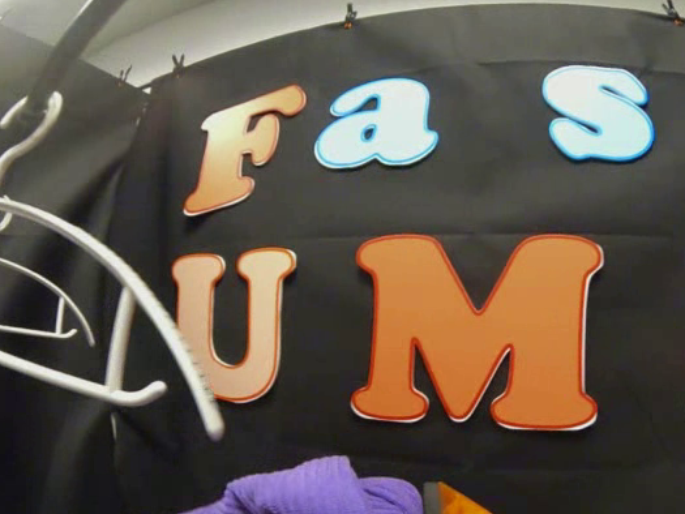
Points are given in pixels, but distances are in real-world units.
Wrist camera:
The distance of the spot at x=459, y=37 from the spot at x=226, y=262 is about 75.1 centimeters.
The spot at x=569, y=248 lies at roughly 55.3 centimeters from the camera.
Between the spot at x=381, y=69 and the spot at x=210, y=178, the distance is 47.2 centimeters.
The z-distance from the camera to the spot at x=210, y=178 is 93.9 centimeters.
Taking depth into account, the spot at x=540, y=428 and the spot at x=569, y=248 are 30.5 centimeters apart.
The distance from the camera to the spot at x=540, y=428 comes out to 49.4 centimeters.
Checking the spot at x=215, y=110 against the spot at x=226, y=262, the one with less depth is the spot at x=226, y=262.
